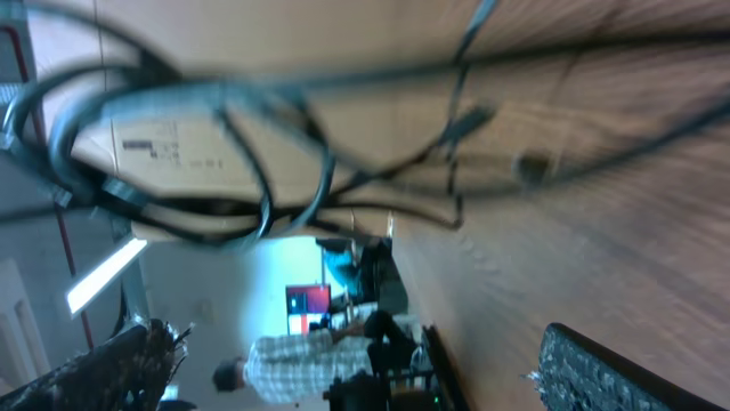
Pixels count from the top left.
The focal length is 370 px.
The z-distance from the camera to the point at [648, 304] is 19.6 centimetres.
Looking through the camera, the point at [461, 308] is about 47.1 centimetres away.
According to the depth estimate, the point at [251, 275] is 364.4 centimetres from the camera.
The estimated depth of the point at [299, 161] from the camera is 91.3 centimetres.
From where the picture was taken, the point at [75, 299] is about 291.4 centimetres away.
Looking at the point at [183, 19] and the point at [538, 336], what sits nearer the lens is the point at [538, 336].
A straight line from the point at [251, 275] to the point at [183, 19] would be 314.3 centimetres long.
